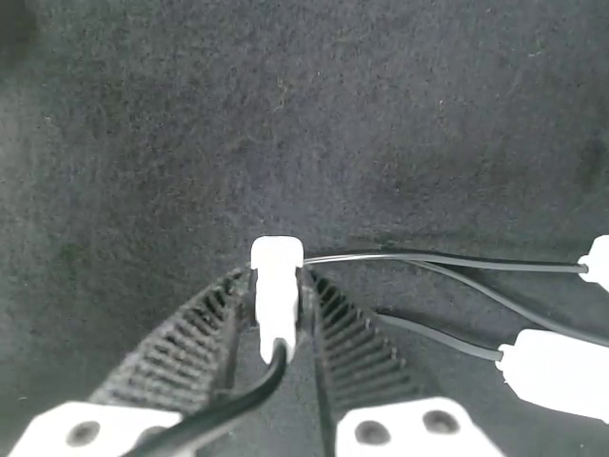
farther one between point column 475, row 62 and point column 29, row 227	point column 29, row 227
viewer distance to point column 363, row 327	11 cm
distance from point column 363, row 327 to point column 460, row 155	11 cm
point column 343, row 406 distance from lens	9 cm
camera depth of point column 460, row 155	18 cm
point column 588, row 256 depth estimate	19 cm
camera-to-point column 452, row 292 distance	20 cm
